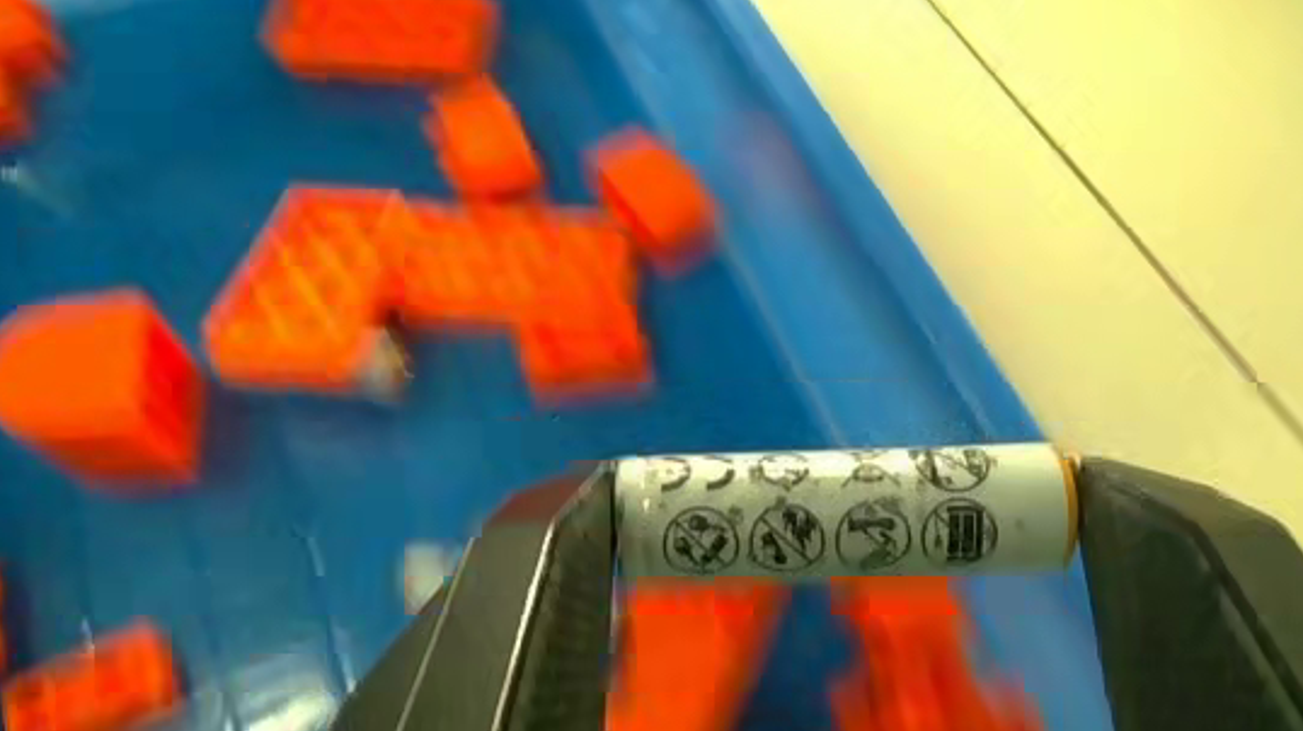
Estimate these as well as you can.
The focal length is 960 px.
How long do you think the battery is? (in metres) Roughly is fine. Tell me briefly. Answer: Measured end to end, the battery is approximately 0.05 meters.
